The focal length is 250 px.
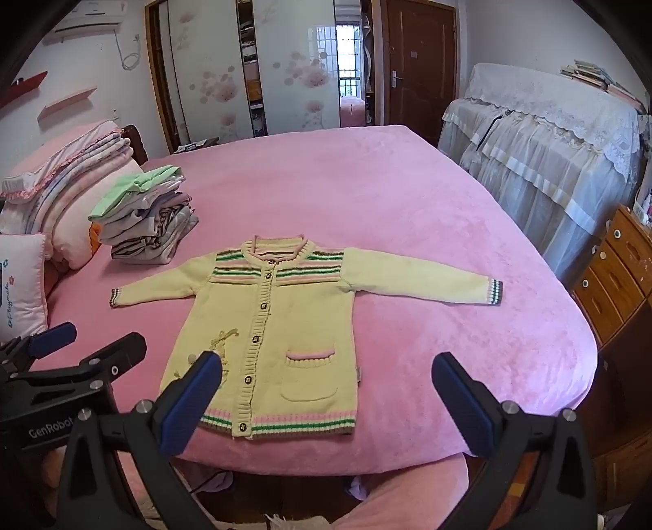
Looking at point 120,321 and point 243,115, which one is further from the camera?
point 243,115

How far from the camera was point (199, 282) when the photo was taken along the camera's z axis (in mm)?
484

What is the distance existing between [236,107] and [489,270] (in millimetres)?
2359

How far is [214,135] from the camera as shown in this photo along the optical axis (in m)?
1.933

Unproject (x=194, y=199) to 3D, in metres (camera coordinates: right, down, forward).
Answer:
(-0.509, -0.310, 0.823)

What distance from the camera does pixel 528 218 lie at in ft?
3.083

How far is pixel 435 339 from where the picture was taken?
0.364m

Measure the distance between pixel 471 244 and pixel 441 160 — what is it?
1.939 ft

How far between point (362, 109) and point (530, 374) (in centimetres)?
237.0

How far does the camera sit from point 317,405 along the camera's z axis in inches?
12.02

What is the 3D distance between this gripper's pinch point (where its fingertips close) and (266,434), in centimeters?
24.1

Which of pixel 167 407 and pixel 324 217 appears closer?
pixel 167 407

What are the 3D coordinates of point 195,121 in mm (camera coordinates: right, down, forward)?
(-1270, -1545, 1800)

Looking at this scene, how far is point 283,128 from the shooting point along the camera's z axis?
1.967 metres

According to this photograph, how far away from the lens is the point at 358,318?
40.4 cm

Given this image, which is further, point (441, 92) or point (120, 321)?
point (441, 92)

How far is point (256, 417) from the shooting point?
11.67 inches

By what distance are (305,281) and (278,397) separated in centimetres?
21.8

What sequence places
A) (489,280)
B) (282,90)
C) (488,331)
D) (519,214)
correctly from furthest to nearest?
(282,90) > (519,214) > (489,280) > (488,331)

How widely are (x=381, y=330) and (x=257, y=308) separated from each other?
21.6cm

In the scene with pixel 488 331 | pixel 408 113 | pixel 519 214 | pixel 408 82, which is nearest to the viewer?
pixel 488 331

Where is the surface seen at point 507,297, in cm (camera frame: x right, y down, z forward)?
(35.9, 3.3, 39.9)

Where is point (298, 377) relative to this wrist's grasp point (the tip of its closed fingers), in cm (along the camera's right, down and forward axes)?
(-4.1, 10.2, 20.8)

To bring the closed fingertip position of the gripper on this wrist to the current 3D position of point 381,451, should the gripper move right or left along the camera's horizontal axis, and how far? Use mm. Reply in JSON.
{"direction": "right", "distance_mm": 73}

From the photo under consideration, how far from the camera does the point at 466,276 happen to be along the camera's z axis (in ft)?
1.442

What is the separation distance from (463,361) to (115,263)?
36.85 inches

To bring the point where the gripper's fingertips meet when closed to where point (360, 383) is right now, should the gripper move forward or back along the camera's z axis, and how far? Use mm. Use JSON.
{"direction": "forward", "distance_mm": 200}
